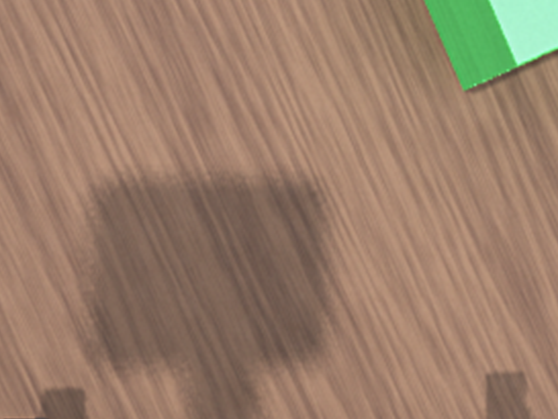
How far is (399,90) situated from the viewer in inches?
8.01

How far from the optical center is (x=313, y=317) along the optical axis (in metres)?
0.200

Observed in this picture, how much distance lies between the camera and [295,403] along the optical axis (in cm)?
19.9

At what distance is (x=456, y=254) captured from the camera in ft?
0.670

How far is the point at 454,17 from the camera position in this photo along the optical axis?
192 mm
